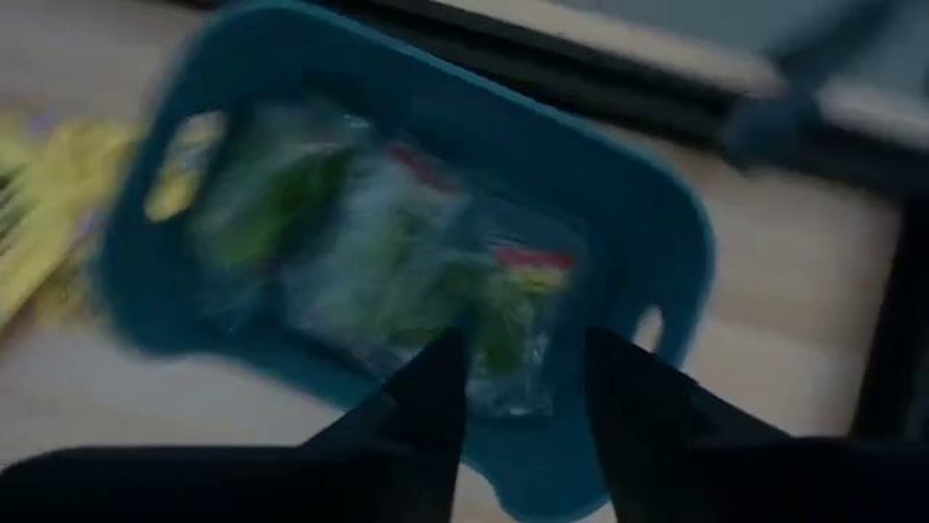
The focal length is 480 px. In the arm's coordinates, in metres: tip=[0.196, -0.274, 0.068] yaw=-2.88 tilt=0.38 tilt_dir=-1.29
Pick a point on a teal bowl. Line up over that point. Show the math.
Teal bowl: pixel (661, 205)
Going straight down, the gripper lands at: (502, 323)
Offset right in the image ≈ 0.045 m
Offset up in the image ≈ 0.036 m
Image right, in the arm's axes = (cos(yaw), sin(yaw)) = (cos(-2.88), sin(-2.88)) = (-0.966, -0.259)
Image up, in the arm's axes = (-sin(yaw), cos(yaw)) = (0.259, -0.966)
Move = offset right × image right + offset up × image up = 0.045 × (-0.966, -0.259) + 0.036 × (0.259, -0.966) = (-0.034, -0.046) m
New position = tip + move = (0.196, -0.274) + (-0.034, -0.046) = (0.162, -0.320) m
Length of the move = √((-0.034)² + (-0.046)²) = 0.057 m
Lined up before the move (within 0.02 m)? 0.057 ≥ 0.02, so no
